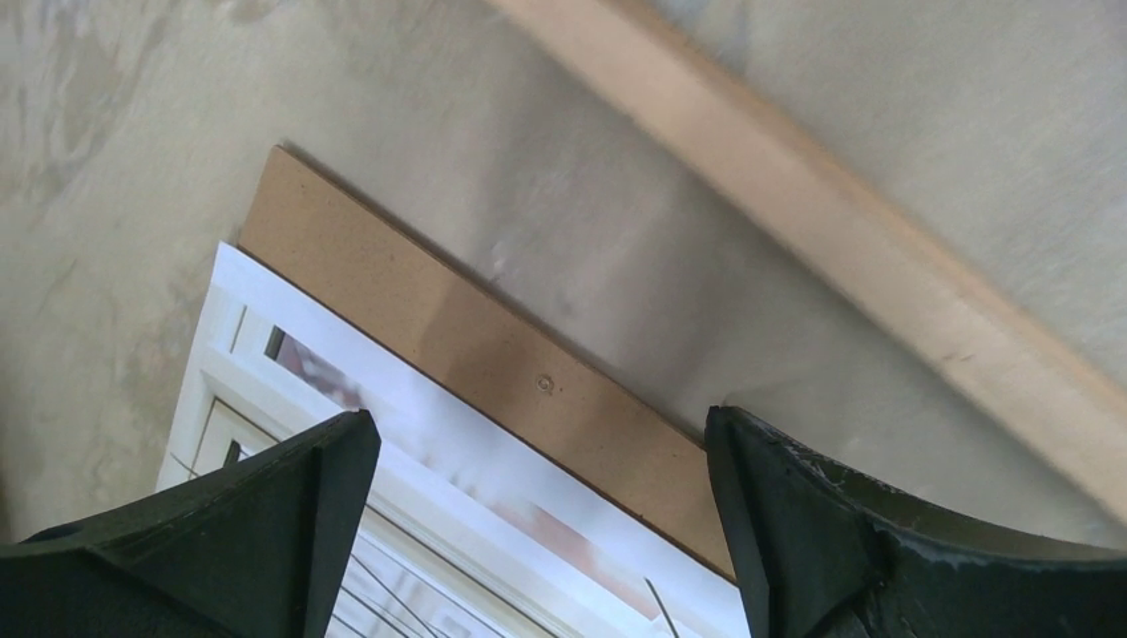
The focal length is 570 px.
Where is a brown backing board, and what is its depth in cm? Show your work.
Location: (326, 242)
Edges: (256, 194), (715, 509)
Size in the image = √((715 − 256)² + (509 − 194)²) = 557 px
Actual size ≈ 16.4 cm
Depth = focal length × actual size ÷ size in the image = 570 × 16.4 ÷ 557 = 16.8 cm
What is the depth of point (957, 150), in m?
0.119
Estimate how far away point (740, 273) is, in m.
0.139
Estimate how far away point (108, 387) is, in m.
0.222
